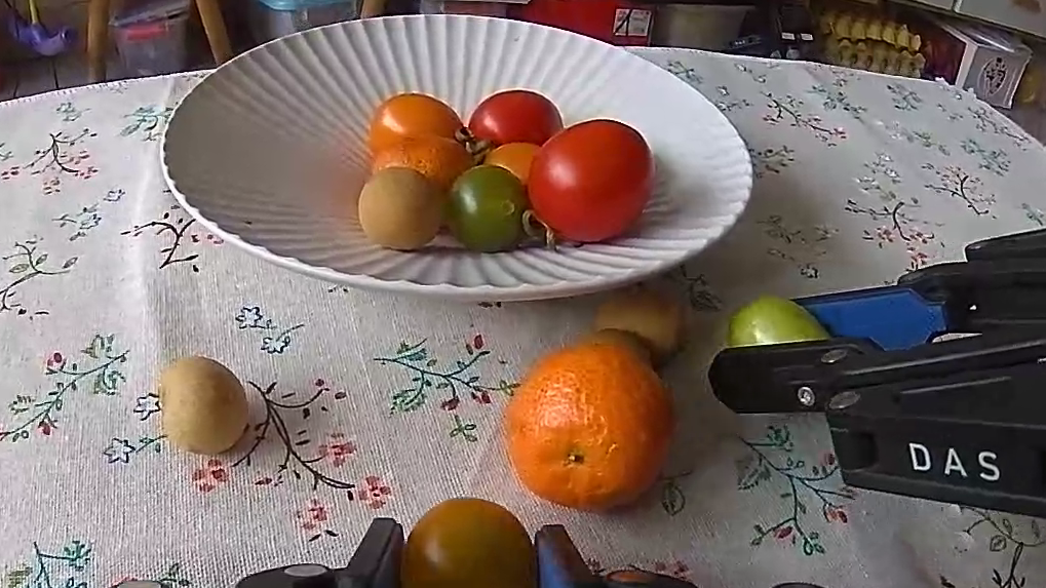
Q: Should I tell a person facing the camera to turn to their right from the big red tomato near (594,172) to find the green fruit near (772,321)?
A: No
Q: Measuring horizontal pixel position from the image's left edge, is the green fruit near (772,321) nearer to that edge than the big red tomato near (594,172)?
A: No
Q: Which is nearer to bumping into the bottom border of the picture: the orange-green tomato near (469,557) or the green fruit near (772,321)?
A: The orange-green tomato
Q: To stretch a string straight from the camera to one object, which needs the longer string, the orange-green tomato near (469,557) or the big red tomato near (594,172)?
A: The big red tomato
Q: Which of the orange-green tomato near (469,557) or the big red tomato near (594,172) could a straight wire from the camera reach using the shorter length?
A: The orange-green tomato
